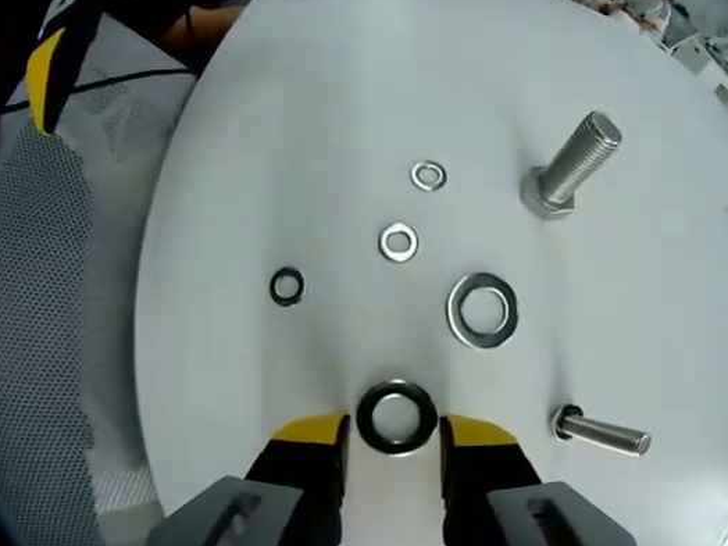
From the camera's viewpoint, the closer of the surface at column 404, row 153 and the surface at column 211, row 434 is the surface at column 211, row 434.
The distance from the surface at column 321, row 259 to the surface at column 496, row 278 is 0.084 metres.
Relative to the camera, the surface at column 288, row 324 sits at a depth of 0.133 metres.
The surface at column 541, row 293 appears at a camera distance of 0.126 metres.
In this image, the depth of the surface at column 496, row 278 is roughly 0.130 metres.
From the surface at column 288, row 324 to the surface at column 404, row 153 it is 0.108 metres.
